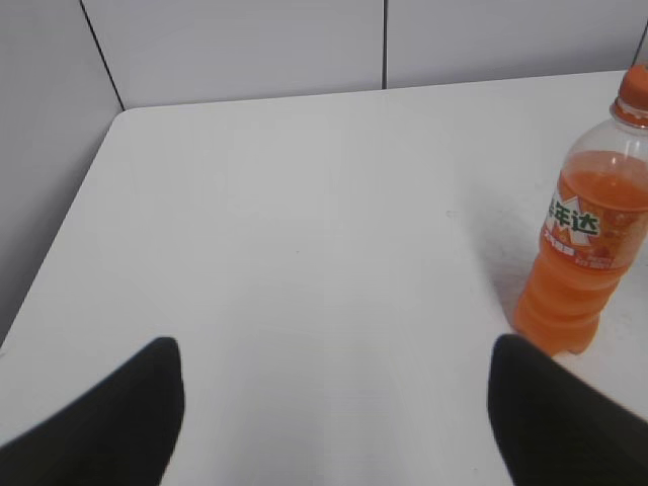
Suppose you drive the end effector forward by 20 in. Would you still come up short of the bottle at (588, 253)? Answer: No.
